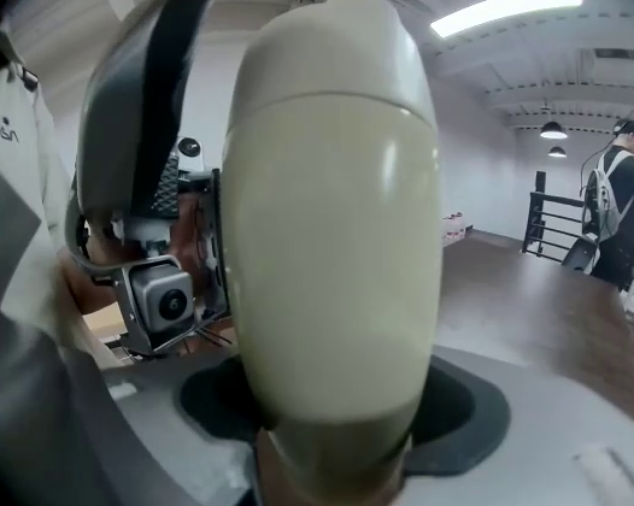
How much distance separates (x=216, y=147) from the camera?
1.27m

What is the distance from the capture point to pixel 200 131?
47.61 inches

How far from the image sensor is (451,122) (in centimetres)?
187.7

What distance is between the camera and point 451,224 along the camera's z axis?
2.17 meters

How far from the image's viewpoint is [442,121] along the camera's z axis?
1829 mm

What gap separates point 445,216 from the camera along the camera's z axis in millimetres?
2271

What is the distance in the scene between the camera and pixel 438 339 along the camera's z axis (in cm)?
30.2
